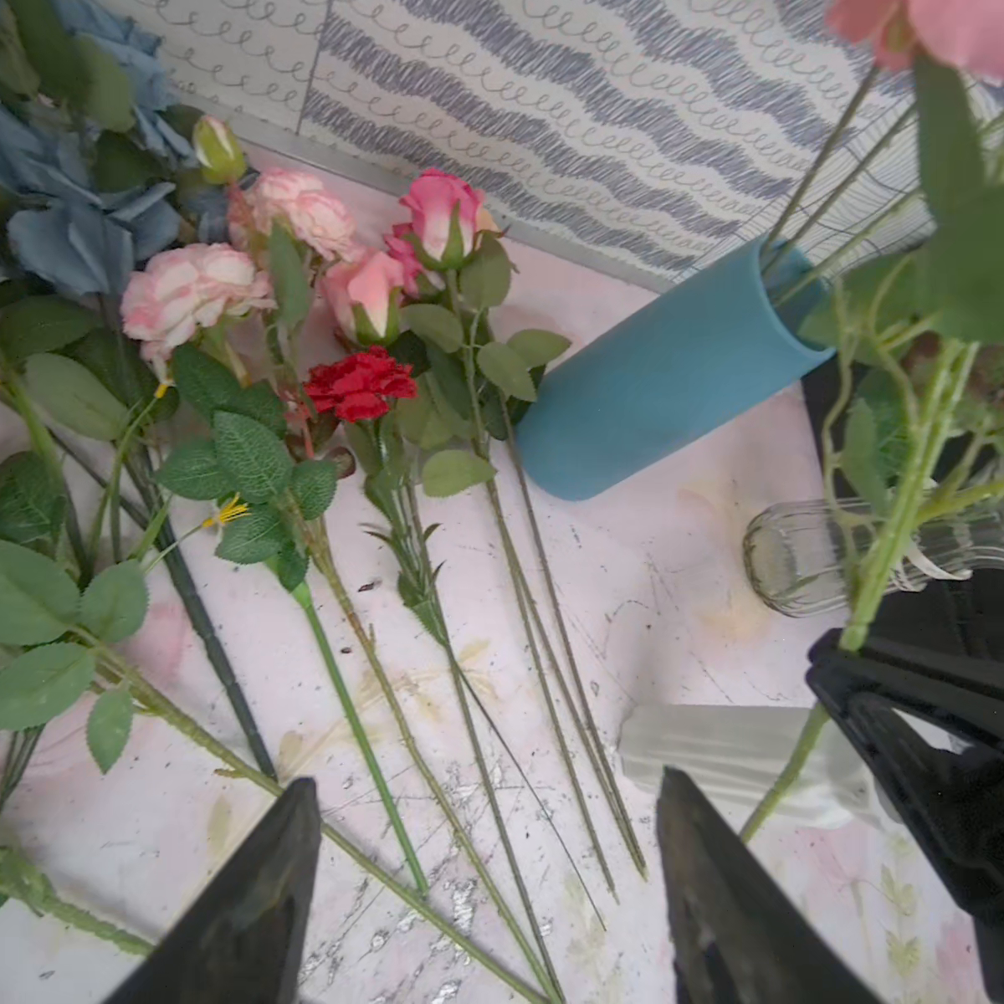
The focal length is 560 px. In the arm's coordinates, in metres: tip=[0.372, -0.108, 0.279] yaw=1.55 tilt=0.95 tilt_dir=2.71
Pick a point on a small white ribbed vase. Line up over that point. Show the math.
Small white ribbed vase: at (727, 747)
Spot straight below the gripper: (257, 751)
Error right in the picture ≈ 0.256 m
Error up in the picture ≈ -0.001 m
Picture right, in the arm's axes = (cos(yaw), sin(yaw)) = (cos(1.55), sin(1.55)) = (0.021, 1.000)
Picture up, in the arm's axes = (-sin(yaw), cos(yaw)) = (-1.000, 0.021)
Move = error right * picture right + error up * picture up = 0.256 * (0.021, 1.000) + (-0.001) * (-1.000, 0.021) = (0.006, 0.256) m
Goal = tip + move = (0.372, -0.108) + (0.006, 0.256) = (0.378, 0.148) m
Distance to move = sqrt(0.006^2 + 0.256^2) = 0.256 m
Lined up already (within 0.02 m)? 0.256 >= 0.02, so no
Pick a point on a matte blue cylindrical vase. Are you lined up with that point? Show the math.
Matte blue cylindrical vase: at (704, 353)
Spot straight below the gripper: (257, 751)
Error right in the picture ≈ 0.175 m
Error up in the picture ≈ 0.187 m
Picture right, in the arm's axes = (cos(yaw), sin(yaw)) = (cos(1.55), sin(1.55)) = (0.021, 1.000)
Picture up, in the arm's axes = (-sin(yaw), cos(yaw)) = (-1.000, 0.021)
Move = error right * picture right + error up * picture up = 0.175 * (0.021, 1.000) + 0.187 * (-1.000, 0.021) = (-0.183, 0.179) m
Goal = tip + move = (0.372, -0.108) + (-0.183, 0.179) = (0.189, 0.071) m
Distance to move = sqrt((-0.183)^2 + 0.179^2) = 0.256 m
Lined up (within 0.02 m)? 0.256 >= 0.02, so no
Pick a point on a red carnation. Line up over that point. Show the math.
Red carnation: at (353, 388)
Spot straight below the gripper: (257, 751)
Error right in the picture ≈ 0.019 m
Error up in the picture ≈ 0.184 m
Picture right, in the arm's axes = (cos(yaw), sin(yaw)) = (cos(1.55), sin(1.55)) = (0.021, 1.000)
Picture up, in the arm's axes = (-sin(yaw), cos(yaw)) = (-1.000, 0.021)
Move = error right * picture right + error up * picture up = 0.019 * (0.021, 1.000) + 0.184 * (-1.000, 0.021) = (-0.184, 0.023) m
Goal = tip + move = (0.372, -0.108) + (-0.184, 0.023) = (0.188, -0.085) m
Distance to move = sqrt((-0.184)^2 + 0.023^2) = 0.185 m
Lined up already (within 0.02 m)? 0.185 >= 0.02, so no
